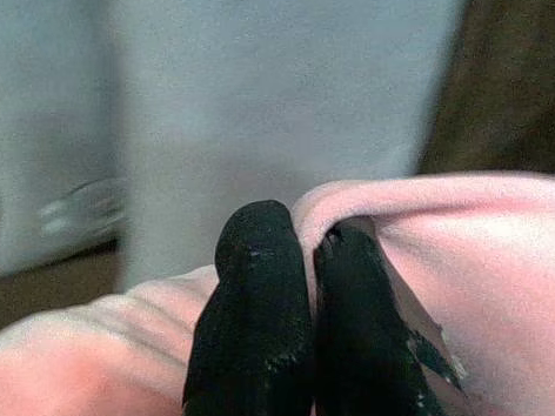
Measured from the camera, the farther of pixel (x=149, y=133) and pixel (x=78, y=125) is pixel (x=78, y=125).
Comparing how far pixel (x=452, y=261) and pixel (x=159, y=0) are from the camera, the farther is pixel (x=159, y=0).
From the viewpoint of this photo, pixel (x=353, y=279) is sixty-nine millimetres away.
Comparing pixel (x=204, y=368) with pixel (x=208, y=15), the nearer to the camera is pixel (x=204, y=368).
